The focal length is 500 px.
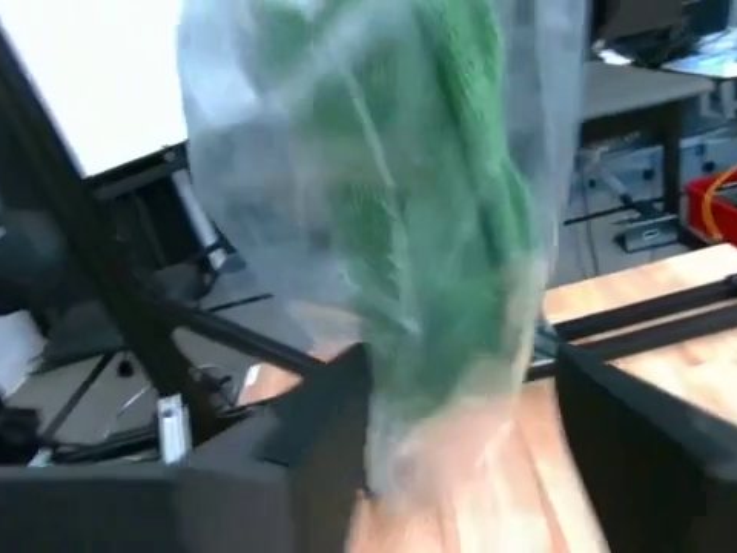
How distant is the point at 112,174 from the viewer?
2.677 metres

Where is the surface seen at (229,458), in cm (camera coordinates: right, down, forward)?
(-1.7, 2.2, 6.2)

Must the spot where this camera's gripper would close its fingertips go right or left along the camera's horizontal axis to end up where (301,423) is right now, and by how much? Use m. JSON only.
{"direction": "left", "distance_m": 0.031}

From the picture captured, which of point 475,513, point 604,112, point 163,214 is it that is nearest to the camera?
point 475,513

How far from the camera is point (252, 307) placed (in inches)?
108.79

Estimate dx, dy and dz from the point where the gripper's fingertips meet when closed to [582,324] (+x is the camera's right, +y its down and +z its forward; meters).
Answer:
(0.255, 0.043, 0.509)

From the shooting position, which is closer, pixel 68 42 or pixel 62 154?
pixel 62 154

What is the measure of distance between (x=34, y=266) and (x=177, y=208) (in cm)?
141.9

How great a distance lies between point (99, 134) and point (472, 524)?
276.9cm

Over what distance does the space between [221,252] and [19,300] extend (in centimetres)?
167.0

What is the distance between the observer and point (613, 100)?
827mm

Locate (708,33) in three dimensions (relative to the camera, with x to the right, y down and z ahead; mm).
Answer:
(1680, -1207, 2282)

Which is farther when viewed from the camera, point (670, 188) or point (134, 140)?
point (134, 140)

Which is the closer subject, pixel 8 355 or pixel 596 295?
pixel 596 295

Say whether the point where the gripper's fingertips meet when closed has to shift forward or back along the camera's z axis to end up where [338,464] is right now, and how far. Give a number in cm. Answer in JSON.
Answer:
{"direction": "back", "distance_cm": 2.8}

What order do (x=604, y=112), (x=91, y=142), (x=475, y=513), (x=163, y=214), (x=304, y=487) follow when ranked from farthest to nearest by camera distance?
(x=163, y=214) → (x=91, y=142) → (x=604, y=112) → (x=475, y=513) → (x=304, y=487)

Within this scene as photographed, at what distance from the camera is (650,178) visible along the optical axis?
9.121 ft

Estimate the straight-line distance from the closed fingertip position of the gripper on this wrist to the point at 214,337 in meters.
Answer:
0.482

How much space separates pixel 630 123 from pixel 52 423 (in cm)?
264.3

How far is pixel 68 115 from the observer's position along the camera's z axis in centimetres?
251.3

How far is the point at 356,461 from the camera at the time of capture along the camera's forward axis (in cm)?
9.1

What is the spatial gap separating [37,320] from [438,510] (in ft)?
5.815

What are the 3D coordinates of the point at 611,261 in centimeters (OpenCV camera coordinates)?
(115.6, -6.9, 224.8)

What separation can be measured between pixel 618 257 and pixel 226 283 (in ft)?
7.365

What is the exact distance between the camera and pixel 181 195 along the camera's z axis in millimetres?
3032

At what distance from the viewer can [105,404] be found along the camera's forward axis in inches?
95.11

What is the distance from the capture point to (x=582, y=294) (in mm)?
701
